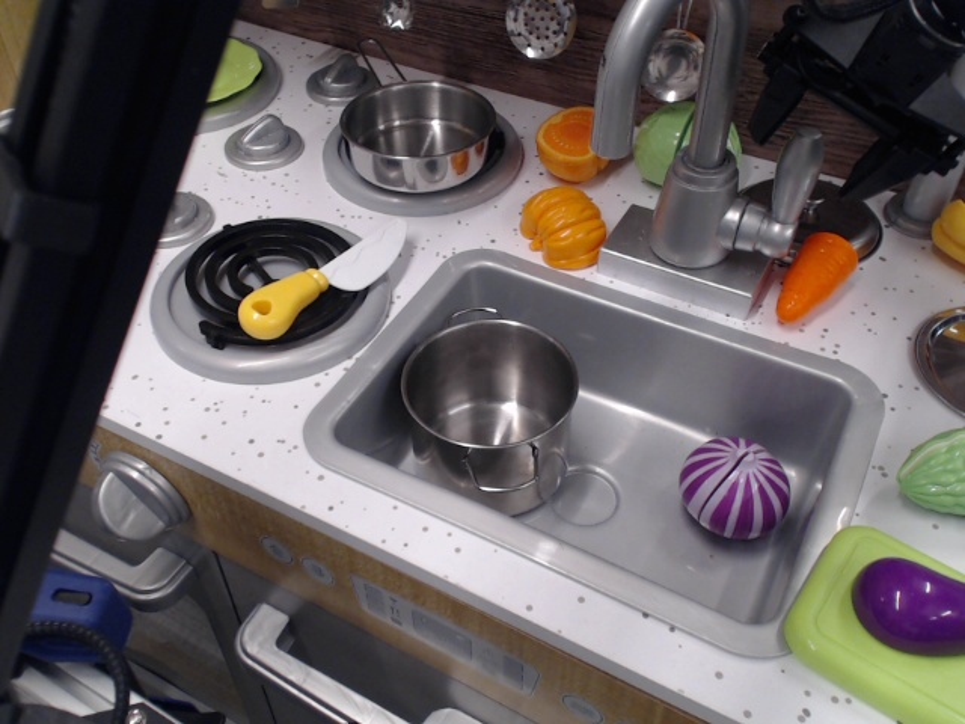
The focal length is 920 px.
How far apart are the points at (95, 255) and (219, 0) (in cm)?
4.2
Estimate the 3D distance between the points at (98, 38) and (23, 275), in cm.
3.6
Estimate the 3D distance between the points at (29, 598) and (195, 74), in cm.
10.3
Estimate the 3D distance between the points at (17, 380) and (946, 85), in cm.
39.8
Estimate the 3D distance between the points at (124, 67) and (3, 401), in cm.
5.6
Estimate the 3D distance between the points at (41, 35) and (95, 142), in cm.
1.6
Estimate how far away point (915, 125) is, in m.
0.41
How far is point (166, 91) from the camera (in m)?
0.13
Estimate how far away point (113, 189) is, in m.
0.14
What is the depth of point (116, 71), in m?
0.12
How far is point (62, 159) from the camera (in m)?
0.13
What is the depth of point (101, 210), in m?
0.14
